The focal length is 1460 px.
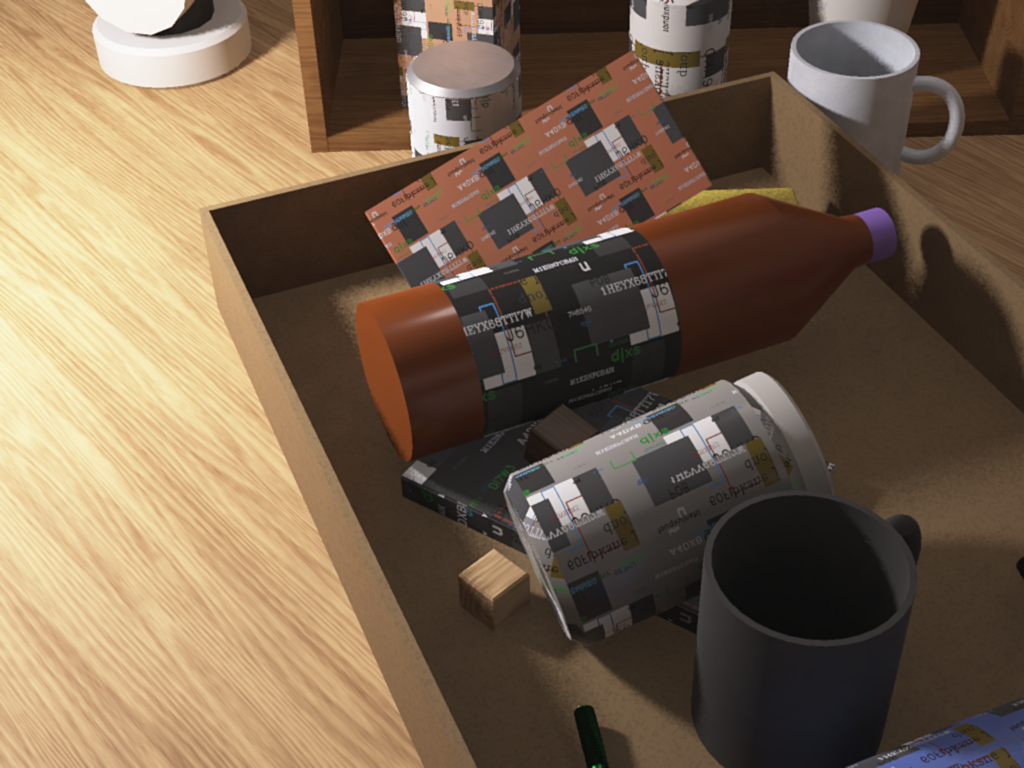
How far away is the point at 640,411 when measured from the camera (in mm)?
816

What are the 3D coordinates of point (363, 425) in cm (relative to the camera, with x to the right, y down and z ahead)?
(-8.5, 2.4, 83.6)

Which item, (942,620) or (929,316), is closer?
(942,620)

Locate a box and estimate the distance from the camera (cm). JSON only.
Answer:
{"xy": [546, 180], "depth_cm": 85.1}

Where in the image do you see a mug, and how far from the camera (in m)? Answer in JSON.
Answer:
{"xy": [808, 594], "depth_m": 0.682}

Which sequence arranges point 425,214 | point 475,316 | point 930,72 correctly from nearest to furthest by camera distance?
1. point 475,316
2. point 425,214
3. point 930,72

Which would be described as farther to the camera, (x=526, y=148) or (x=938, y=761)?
(x=526, y=148)

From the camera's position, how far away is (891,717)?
67.2 centimetres

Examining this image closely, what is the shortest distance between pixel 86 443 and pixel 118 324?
111 millimetres

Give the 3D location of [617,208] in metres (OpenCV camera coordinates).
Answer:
(0.062, -0.103, 0.854)

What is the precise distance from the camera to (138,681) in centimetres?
70.2

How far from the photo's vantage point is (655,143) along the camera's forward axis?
0.853 meters

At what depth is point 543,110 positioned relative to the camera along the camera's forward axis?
848mm

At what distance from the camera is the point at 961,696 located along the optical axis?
0.680 metres

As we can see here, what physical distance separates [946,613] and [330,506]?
0.308m

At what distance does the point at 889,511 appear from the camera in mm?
773

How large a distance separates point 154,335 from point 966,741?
550 millimetres

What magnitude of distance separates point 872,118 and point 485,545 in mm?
414

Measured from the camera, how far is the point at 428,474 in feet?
2.564
